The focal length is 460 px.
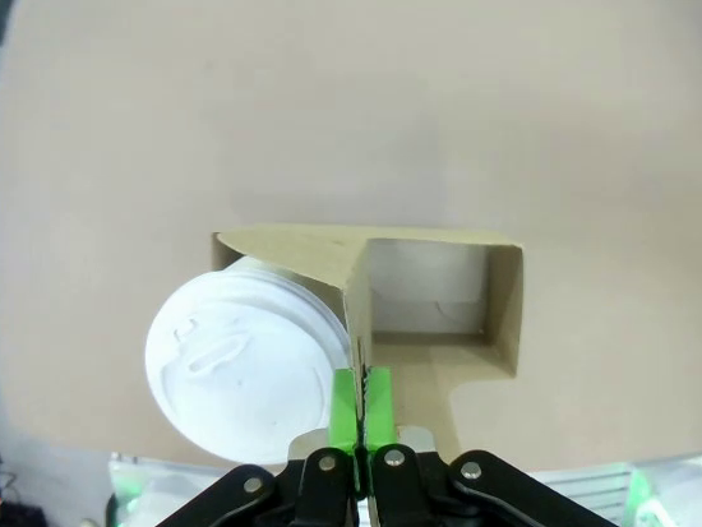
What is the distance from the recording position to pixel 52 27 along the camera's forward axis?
0.444 m

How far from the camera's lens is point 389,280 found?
1.471 ft

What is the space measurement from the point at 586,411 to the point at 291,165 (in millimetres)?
410

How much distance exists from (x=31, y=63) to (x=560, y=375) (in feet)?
2.402

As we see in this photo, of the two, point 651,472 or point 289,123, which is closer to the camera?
point 289,123

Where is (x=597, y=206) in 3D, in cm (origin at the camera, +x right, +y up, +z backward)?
(25.5, 6.1, -43.0)

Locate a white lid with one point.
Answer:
[248, 369]

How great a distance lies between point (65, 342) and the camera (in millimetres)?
473

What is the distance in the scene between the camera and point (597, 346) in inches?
17.34

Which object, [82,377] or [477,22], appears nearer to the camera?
[477,22]

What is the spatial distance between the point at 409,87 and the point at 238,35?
18.8 cm

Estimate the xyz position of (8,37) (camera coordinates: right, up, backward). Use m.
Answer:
(-0.463, 0.311, -0.448)

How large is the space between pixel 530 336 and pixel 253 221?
30.3 centimetres

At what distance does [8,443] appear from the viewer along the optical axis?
5.222 feet

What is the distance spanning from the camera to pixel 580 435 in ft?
1.472

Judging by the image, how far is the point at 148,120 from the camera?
1.473ft

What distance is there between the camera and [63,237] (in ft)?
1.524
